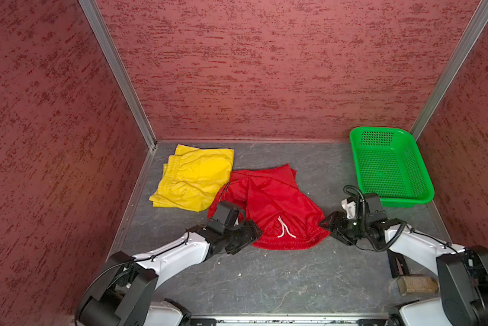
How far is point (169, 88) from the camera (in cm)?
106.0
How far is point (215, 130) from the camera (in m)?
1.226
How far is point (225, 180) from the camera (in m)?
1.061
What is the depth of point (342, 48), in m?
0.924
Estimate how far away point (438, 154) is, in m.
1.074
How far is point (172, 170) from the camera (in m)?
1.085
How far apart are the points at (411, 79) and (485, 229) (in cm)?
57.5
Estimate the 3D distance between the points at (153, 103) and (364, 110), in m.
0.883
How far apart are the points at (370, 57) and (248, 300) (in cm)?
90.8
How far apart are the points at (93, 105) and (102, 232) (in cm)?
42.0
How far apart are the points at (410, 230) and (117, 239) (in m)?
0.961
